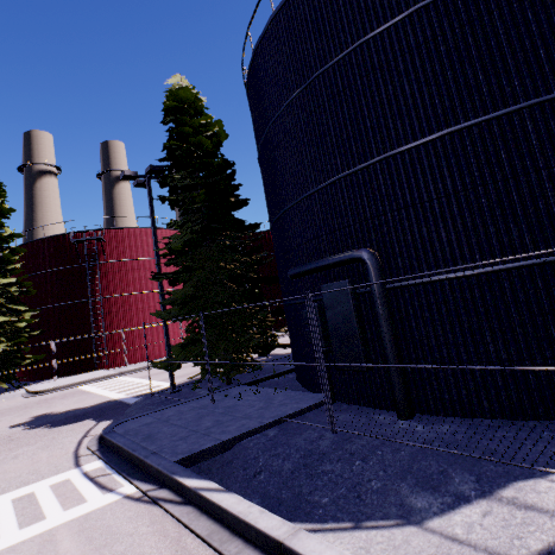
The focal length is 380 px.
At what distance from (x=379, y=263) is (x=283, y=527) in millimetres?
5819

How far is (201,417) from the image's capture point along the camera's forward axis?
11418mm

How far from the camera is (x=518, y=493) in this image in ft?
18.3

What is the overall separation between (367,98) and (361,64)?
2.99 feet

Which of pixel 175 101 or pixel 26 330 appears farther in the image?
pixel 26 330

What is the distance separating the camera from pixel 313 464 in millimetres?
7944

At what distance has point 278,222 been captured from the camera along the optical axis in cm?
1362

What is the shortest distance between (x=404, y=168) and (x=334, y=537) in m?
7.28

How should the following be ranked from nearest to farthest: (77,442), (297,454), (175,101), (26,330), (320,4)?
1. (297,454)
2. (320,4)
3. (77,442)
4. (175,101)
5. (26,330)

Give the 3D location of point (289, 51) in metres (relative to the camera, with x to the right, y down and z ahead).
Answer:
(0.37, -7.08, 11.23)

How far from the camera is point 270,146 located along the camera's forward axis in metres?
13.2

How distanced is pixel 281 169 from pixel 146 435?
8906 mm

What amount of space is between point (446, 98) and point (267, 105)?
6.53 metres

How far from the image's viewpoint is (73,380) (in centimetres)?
2679

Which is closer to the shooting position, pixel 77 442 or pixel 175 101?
pixel 77 442

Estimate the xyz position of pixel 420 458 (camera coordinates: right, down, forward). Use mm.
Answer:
(2445, 3057, 6970)

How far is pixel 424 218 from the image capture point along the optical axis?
8.64 m

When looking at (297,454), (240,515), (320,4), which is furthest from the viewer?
(320,4)

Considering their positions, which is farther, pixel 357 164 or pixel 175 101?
pixel 175 101

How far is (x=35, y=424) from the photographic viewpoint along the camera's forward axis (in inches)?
615

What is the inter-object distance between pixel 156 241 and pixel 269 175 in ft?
22.1

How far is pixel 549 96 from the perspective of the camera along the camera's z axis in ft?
24.0

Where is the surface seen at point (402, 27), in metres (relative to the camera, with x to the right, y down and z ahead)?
(2.97, -5.97, 8.60)
